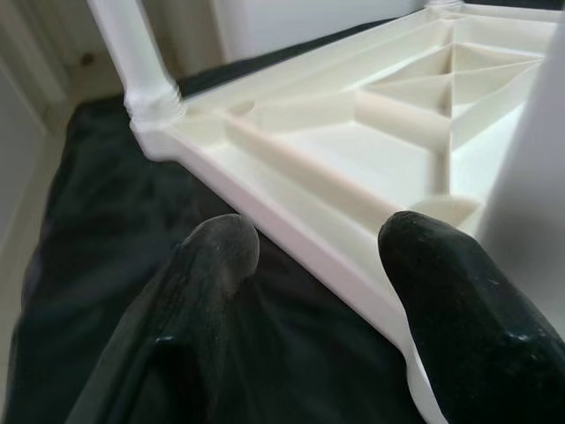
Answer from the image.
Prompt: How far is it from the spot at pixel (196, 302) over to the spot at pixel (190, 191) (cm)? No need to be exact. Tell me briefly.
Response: Looks like 24 cm.

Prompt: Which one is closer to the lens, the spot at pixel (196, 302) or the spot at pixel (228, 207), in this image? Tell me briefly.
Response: the spot at pixel (196, 302)

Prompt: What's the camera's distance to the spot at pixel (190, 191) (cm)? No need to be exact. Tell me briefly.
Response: Around 29 cm.

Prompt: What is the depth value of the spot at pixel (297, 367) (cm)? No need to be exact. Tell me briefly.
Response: 18 cm from the camera.

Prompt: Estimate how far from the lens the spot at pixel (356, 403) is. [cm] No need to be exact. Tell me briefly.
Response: Close to 16 cm.

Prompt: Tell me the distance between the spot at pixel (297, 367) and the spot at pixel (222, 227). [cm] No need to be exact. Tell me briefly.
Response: 12 cm

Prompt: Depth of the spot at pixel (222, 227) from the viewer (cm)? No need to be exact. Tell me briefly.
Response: About 9 cm.

